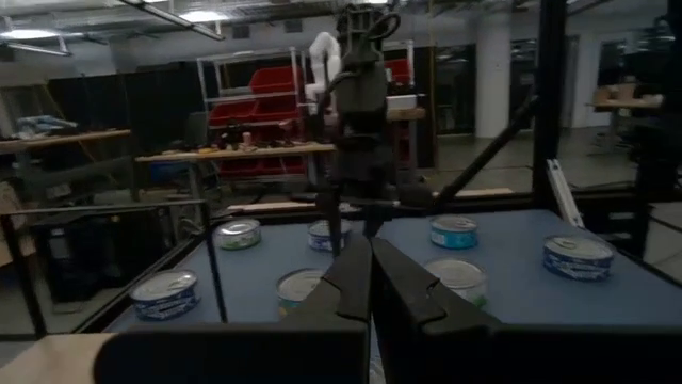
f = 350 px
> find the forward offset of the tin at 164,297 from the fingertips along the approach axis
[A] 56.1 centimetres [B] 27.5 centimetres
B
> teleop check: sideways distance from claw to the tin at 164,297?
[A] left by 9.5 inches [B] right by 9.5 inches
A
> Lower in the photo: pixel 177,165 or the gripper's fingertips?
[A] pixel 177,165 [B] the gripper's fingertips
B
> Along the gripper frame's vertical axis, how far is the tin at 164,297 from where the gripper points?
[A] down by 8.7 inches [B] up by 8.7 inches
A
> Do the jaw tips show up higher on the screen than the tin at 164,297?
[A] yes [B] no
A
